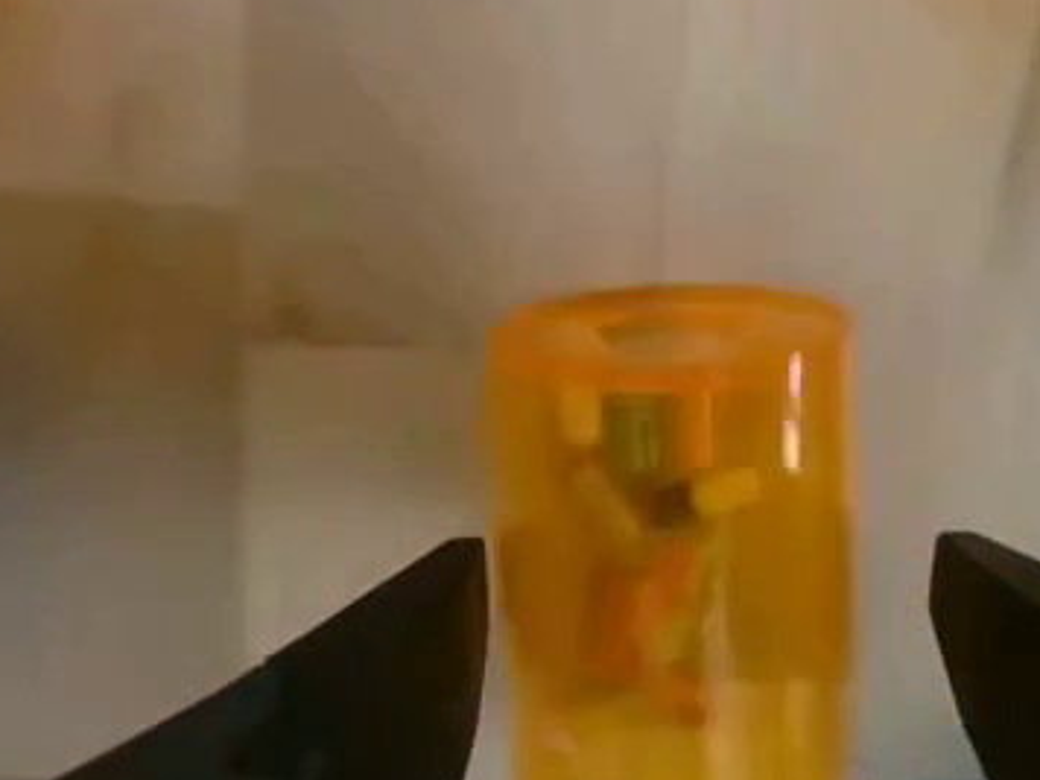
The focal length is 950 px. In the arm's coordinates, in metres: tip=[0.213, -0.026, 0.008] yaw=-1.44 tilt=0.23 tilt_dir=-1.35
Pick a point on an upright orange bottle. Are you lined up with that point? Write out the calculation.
Upright orange bottle: pixel (679, 594)
Going straight down, the gripper lands at: (714, 595)
Error right in the picture ≈ -0.006 m
Error up in the picture ≈ 0.002 m
Picture right, in the arm's axes = (cos(yaw), sin(yaw)) = (cos(-1.44), sin(-1.44)) = (0.130, -0.991)
Picture up, in the arm's axes = (-sin(yaw), cos(yaw)) = (0.991, 0.130)
Move = error right × picture right + error up × picture up = -0.006 × (0.130, -0.991) + 0.002 × (0.991, 0.130) = (0.001, 0.006) m
Goal = tip + move = (0.213, -0.026) + (0.001, 0.006) = (0.214, -0.020) m
Length of the move = √(0.001² + 0.006²) = 0.006 m
Lined up (within 0.02 m)? 0.006 < 0.02, so yes
